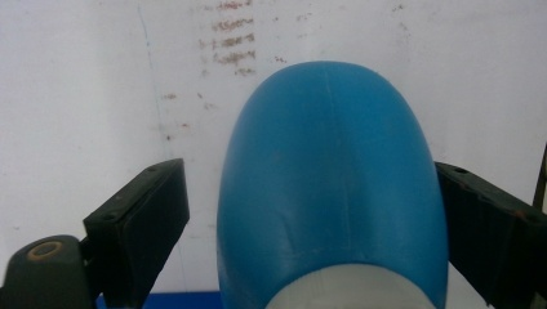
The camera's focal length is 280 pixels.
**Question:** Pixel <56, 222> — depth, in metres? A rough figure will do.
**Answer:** Pixel <56, 222> appears at a camera distance of 0.22 metres.

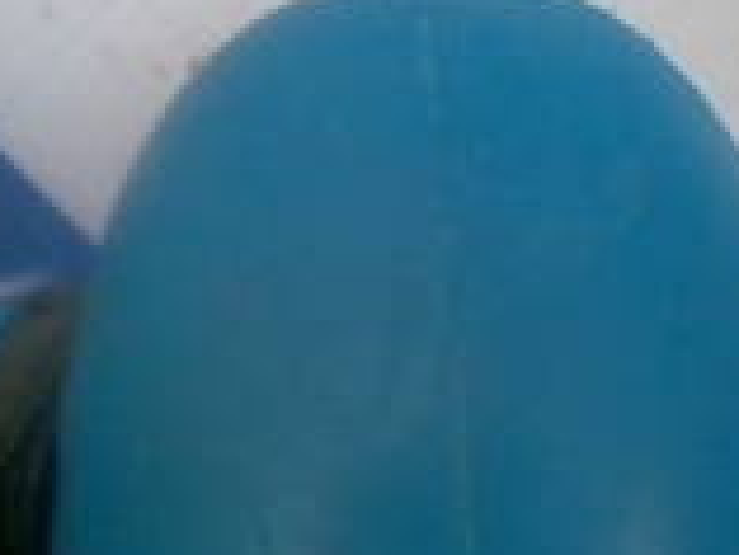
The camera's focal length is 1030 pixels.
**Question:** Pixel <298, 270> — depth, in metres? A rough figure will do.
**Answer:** Pixel <298, 270> appears at a camera distance of 0.08 metres.

